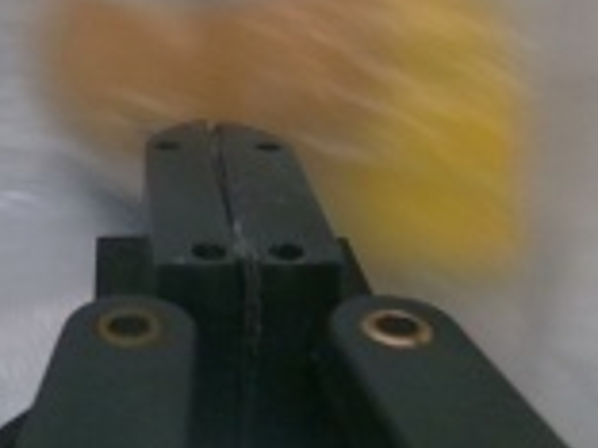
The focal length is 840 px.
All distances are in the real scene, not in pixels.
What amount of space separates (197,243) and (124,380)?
0.072ft

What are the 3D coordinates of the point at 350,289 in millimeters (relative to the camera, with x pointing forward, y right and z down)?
(87, 5, 6)

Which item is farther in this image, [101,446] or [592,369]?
[592,369]

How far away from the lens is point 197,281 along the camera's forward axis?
0.263 ft

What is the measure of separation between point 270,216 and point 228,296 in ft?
0.038

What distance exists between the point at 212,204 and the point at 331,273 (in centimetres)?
1.6

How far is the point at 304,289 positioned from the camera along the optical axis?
0.081 meters

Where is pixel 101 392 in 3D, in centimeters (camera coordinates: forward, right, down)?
(6.2, -1.5, 1.3)

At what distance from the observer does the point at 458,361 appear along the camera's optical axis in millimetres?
69

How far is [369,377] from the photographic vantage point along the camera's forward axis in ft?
0.217

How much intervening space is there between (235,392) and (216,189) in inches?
0.93

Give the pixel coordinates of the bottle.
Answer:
[320,67]

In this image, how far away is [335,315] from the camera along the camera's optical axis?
74 mm

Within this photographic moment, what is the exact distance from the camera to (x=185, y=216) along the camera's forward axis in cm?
8.8

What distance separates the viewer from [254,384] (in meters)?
0.081

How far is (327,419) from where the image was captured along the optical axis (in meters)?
0.078
